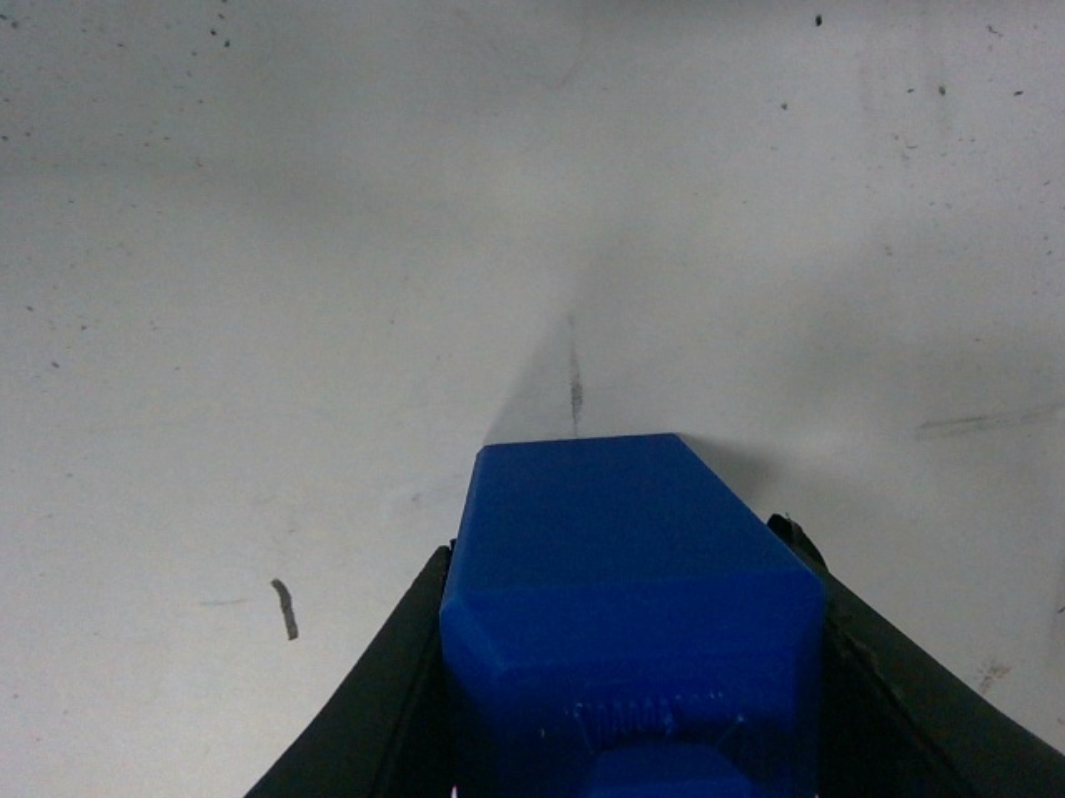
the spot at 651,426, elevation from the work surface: 0mm
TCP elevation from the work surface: 44mm
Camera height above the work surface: 137mm
